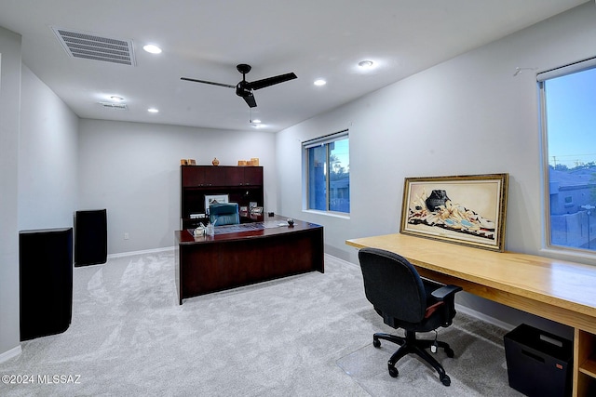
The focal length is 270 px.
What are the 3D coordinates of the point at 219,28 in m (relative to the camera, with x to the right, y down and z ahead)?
(-0.66, -1.44, 2.26)

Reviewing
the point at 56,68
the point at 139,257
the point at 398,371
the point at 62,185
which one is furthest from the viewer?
the point at 139,257

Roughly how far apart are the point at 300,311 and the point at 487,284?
1762 millimetres

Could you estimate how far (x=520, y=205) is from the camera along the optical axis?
232 centimetres

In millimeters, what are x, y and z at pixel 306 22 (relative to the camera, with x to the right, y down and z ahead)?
(72, -1438, 2186)

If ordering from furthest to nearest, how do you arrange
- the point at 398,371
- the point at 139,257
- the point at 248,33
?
the point at 139,257 → the point at 248,33 → the point at 398,371

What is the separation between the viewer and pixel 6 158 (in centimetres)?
210

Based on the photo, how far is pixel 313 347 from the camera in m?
2.21

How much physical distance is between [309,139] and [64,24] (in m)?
3.81

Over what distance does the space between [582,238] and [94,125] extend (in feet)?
22.6

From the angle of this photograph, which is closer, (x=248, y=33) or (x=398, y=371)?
(x=398, y=371)

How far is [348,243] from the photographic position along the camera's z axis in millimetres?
2814

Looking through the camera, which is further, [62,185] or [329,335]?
[62,185]

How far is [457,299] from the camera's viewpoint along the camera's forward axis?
2.84 m

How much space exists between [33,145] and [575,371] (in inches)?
196

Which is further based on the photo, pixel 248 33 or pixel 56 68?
pixel 56 68

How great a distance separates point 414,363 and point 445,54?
2.89 metres

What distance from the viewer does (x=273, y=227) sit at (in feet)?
13.1

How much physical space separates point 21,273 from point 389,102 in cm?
429

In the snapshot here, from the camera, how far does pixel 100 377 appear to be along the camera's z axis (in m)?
1.90

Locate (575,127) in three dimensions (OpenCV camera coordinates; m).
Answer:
(2.19, -0.56, 2.11)

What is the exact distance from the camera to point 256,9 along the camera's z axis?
6.63 feet

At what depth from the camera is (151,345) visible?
7.47ft
